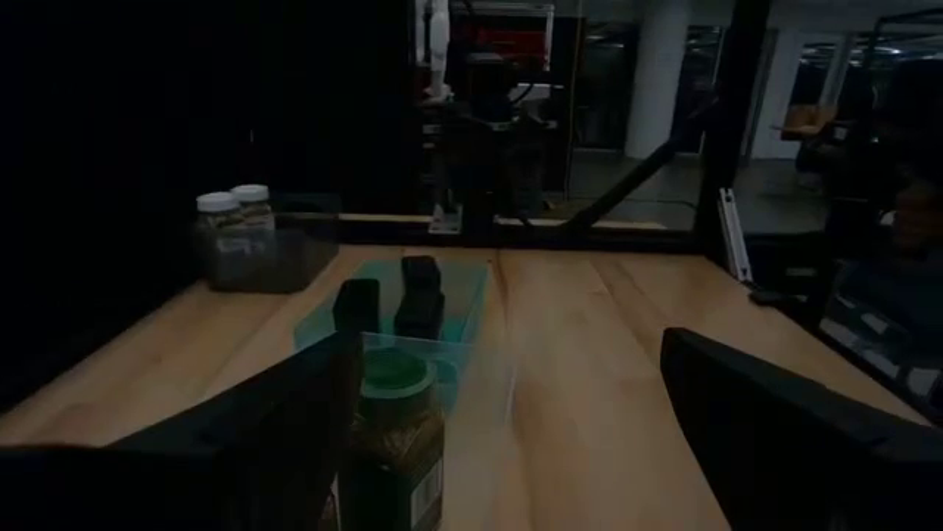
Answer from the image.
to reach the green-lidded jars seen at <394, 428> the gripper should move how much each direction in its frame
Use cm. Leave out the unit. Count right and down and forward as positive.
[-4.7, +8.4, +8.0]
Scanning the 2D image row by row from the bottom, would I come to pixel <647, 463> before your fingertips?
yes
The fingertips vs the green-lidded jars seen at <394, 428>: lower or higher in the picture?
higher
